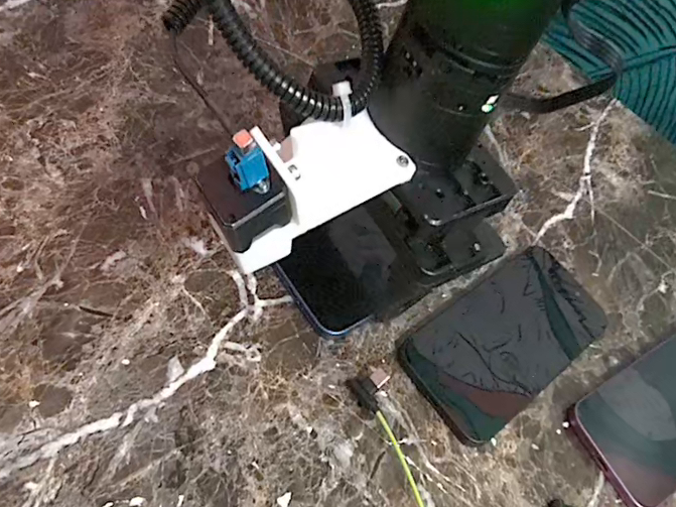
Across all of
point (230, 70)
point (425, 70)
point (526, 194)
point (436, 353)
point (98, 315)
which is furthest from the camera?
point (526, 194)

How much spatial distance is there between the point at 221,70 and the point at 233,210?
21.7 centimetres

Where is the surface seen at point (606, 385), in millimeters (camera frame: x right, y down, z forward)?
(169, 79, 423)

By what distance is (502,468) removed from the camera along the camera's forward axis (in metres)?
0.37

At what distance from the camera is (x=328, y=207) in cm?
30.6

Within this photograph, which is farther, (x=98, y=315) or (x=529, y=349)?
(x=529, y=349)

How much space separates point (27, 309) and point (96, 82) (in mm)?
158

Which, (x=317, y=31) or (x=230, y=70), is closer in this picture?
(x=230, y=70)

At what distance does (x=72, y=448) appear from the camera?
1.003 feet

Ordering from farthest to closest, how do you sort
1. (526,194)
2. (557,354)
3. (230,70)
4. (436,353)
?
(526,194) → (230,70) → (557,354) → (436,353)

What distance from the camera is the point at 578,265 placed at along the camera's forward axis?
0.48 metres

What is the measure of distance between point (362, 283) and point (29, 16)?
265 mm

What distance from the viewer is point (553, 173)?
0.53 metres

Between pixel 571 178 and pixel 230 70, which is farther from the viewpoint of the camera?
pixel 571 178

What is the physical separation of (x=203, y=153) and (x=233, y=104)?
0.05 meters

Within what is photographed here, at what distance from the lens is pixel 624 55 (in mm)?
668

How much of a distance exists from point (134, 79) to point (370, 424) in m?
0.26

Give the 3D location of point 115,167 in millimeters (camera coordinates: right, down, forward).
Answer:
(-130, -45, 402)

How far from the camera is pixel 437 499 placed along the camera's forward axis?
351mm

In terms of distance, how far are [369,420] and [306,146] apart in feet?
0.47

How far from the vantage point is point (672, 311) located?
49.0 cm

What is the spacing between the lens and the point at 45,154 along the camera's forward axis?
1.282 feet

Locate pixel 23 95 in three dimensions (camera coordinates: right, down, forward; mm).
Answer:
(-185, -85, 408)
